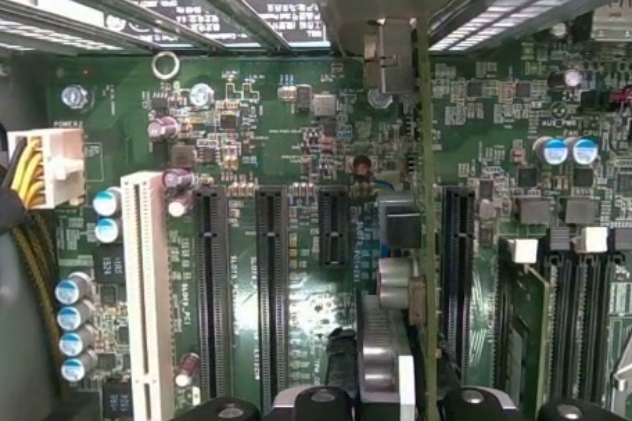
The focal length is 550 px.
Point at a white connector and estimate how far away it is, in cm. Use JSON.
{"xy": [63, 179], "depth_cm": 16.2}
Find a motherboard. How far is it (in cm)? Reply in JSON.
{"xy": [617, 218], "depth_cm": 18.4}
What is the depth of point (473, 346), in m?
0.189
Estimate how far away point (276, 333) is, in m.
0.187
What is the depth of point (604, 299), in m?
0.184
